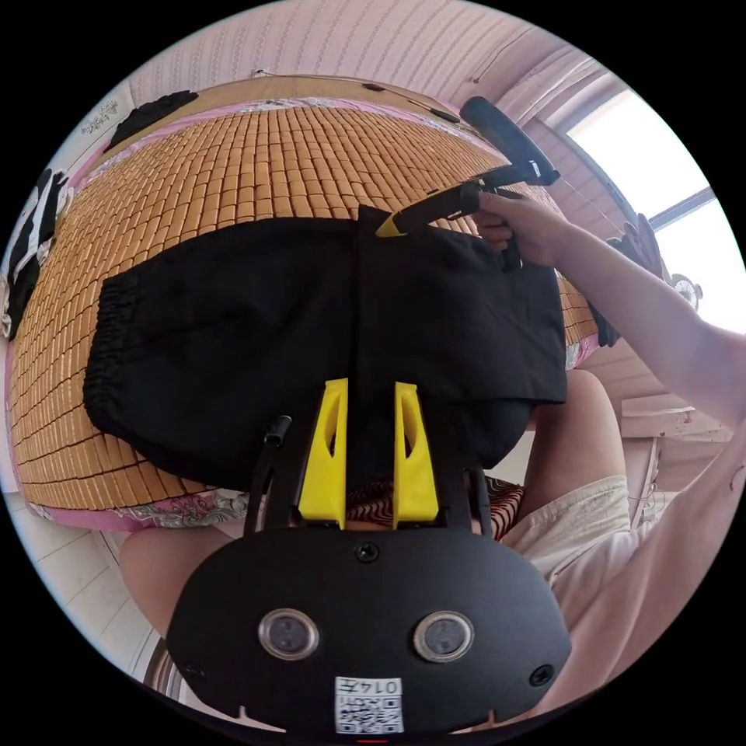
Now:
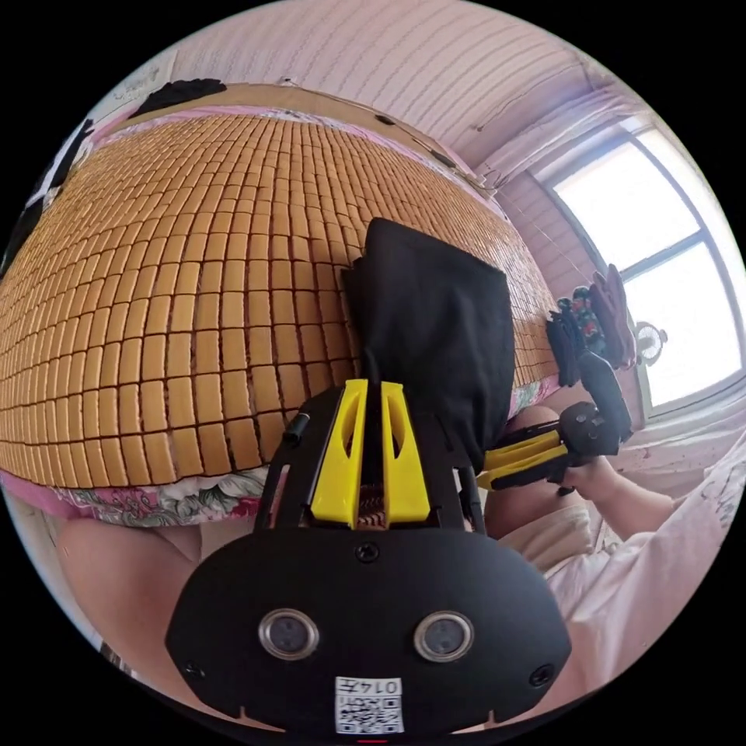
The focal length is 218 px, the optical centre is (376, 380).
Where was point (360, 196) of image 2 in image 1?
[364, 171]
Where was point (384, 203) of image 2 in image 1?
[390, 174]
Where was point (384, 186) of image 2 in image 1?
[387, 155]
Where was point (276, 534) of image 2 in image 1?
on the gripper
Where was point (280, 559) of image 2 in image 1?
on the gripper
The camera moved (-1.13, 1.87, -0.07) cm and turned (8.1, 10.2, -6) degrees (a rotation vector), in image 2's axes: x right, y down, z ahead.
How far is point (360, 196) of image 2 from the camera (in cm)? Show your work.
Match in image 1: (364, 171)
Lens distortion: too large to triangulate
Depth by eye ≈ 36.1 cm
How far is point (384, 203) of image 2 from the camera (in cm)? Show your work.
Match in image 1: (390, 174)
Lens distortion: too large to triangulate
Depth by eye ≈ 39.1 cm
